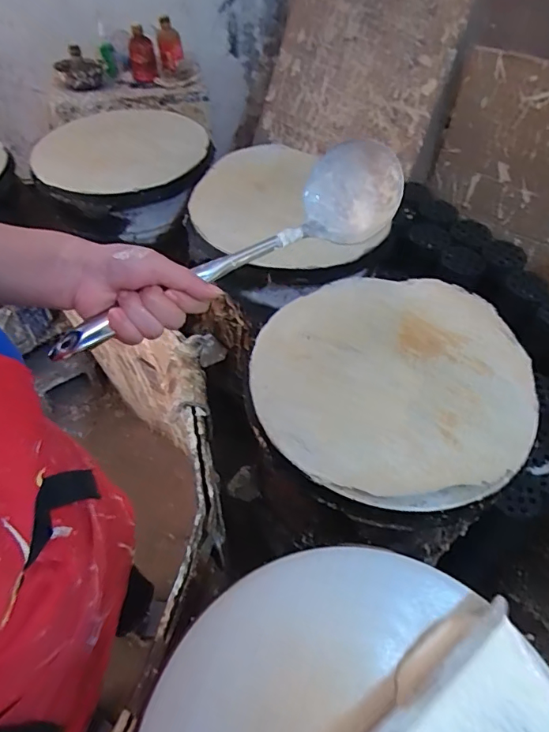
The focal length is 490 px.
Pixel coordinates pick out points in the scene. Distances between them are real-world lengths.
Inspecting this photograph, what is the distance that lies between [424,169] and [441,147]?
77 millimetres

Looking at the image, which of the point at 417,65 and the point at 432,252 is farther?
the point at 417,65

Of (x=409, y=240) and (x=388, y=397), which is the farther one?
(x=409, y=240)

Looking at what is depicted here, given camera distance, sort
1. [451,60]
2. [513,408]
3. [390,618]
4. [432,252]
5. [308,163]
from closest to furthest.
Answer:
[390,618]
[513,408]
[308,163]
[432,252]
[451,60]

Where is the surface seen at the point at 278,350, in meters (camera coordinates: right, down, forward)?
(0.006, -0.022, 0.702)

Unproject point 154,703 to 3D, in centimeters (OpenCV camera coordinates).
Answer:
(-11.1, 31.2, 45.6)

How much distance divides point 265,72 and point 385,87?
30.51 inches

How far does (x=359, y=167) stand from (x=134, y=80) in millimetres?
1208

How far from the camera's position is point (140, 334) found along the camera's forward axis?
0.39 meters

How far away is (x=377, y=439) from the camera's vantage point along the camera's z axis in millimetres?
612

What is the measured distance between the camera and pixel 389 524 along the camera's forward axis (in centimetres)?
58.0

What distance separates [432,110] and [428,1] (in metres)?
0.27

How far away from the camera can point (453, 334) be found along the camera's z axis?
0.74 metres

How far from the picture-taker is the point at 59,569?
41.7 centimetres

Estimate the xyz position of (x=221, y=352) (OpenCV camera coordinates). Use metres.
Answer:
(-0.117, -0.029, 1.078)

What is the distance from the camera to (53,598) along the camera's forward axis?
41.1 cm

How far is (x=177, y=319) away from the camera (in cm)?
39.7

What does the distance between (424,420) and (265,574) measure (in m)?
0.28

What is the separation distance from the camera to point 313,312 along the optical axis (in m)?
0.77

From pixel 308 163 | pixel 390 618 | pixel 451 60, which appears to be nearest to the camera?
pixel 390 618

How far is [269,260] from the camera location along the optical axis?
839 mm

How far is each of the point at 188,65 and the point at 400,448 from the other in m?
1.37

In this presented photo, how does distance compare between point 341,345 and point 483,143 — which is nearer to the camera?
point 341,345
